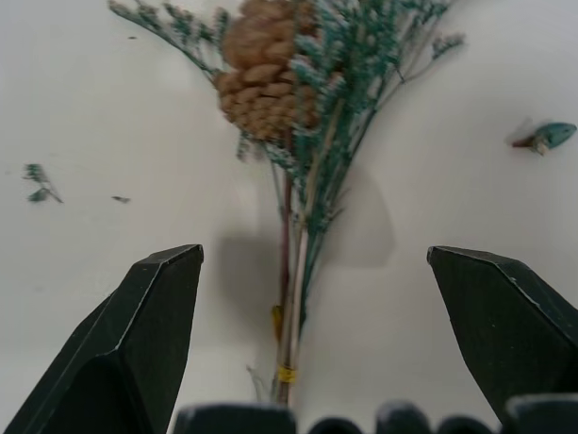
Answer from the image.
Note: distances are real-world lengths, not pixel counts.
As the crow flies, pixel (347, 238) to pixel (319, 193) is 0.025 m.
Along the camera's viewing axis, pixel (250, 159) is 0.130 m out.
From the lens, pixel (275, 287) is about 0.125 m away.
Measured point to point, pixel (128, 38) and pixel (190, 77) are 0.026 m apart.
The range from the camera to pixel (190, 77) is 0.130 m.
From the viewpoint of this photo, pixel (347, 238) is 0.128 m away.
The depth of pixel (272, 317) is 0.124 m.
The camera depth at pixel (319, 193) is 0.110 m.
